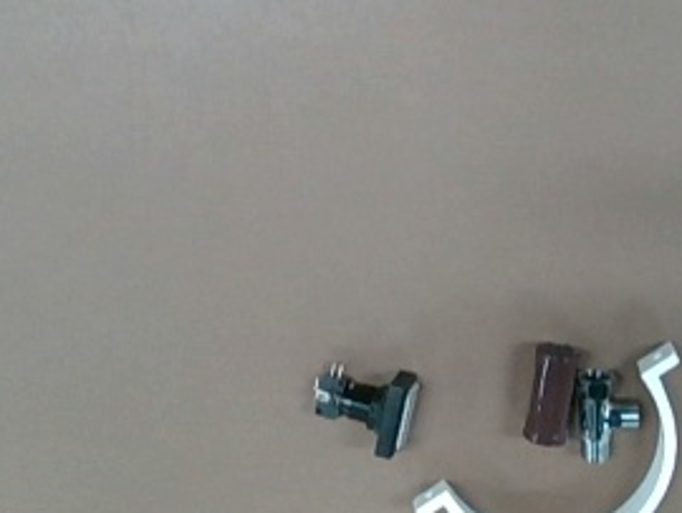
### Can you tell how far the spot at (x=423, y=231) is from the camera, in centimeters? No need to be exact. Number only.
63

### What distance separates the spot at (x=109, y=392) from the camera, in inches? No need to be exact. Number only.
27

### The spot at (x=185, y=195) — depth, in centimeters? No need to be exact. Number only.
64

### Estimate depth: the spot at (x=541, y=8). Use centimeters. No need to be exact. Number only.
59

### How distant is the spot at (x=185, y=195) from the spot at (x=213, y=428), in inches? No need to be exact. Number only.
6

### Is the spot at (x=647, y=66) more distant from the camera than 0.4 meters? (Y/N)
Y

